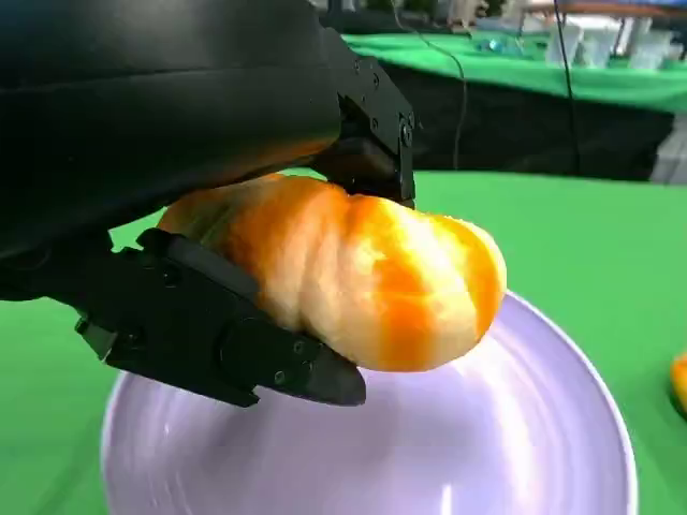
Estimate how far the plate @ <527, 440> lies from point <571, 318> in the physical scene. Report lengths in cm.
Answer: 10.3 cm
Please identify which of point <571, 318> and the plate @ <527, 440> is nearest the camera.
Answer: The plate @ <527, 440>
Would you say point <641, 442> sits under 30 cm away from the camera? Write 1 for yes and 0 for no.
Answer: 1
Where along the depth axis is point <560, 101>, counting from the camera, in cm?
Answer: 69.5 cm
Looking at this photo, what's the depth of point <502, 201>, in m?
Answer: 0.399 m
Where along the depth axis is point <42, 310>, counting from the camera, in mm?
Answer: 236 mm
